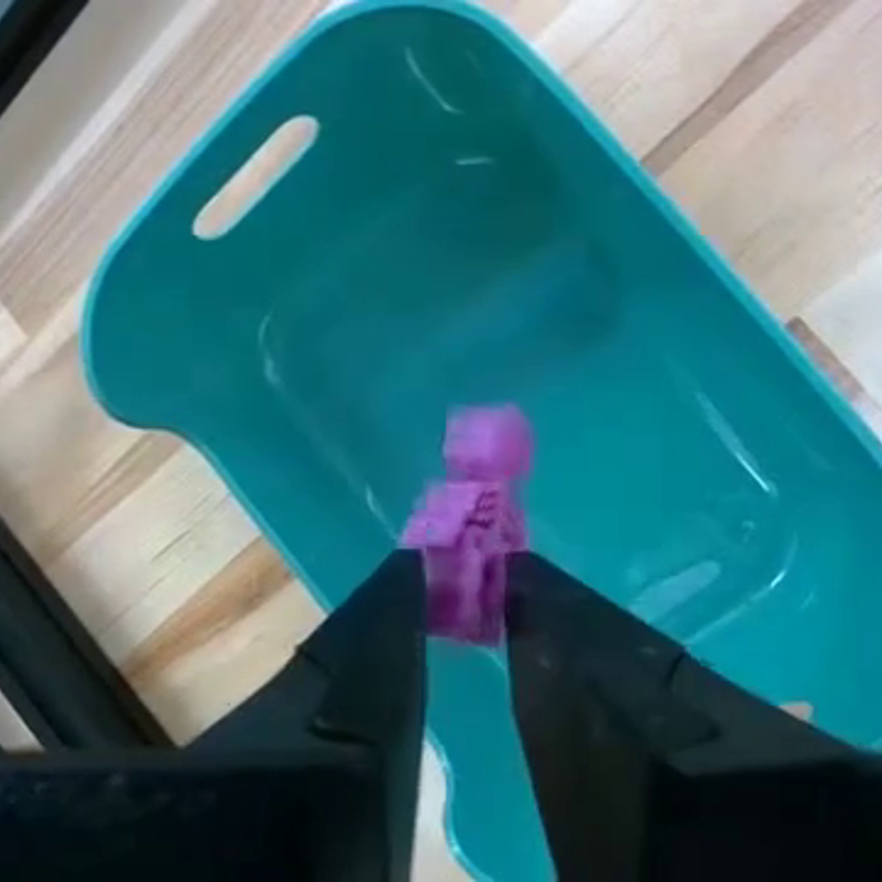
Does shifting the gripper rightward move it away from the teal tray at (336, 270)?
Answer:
Yes.
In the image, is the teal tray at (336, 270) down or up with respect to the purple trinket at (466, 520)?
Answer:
Up.
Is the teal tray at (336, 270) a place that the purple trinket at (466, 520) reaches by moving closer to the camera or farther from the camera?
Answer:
Farther.
